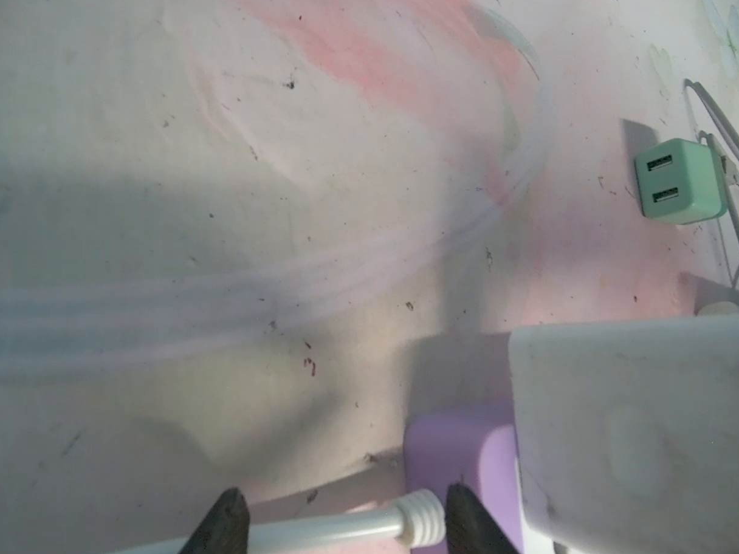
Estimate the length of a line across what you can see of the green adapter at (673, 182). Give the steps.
True size ≈ 4.9 cm
Edges: (639, 188), (722, 174)
Size in pixels = √((722 − 639)² + (188 − 174)²) = 84 px
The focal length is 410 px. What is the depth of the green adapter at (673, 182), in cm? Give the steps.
Depth = focal length × true size ÷ size in pixels = 410 × 4.9 ÷ 84 = 23.9 cm
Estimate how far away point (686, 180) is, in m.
0.226
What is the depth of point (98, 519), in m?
0.088
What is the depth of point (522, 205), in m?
0.184
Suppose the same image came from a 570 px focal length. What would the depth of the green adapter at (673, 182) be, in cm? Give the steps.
Depth = focal length × true size ÷ size in pixels = 570 × 4.9 ÷ 84 = 33.2 cm
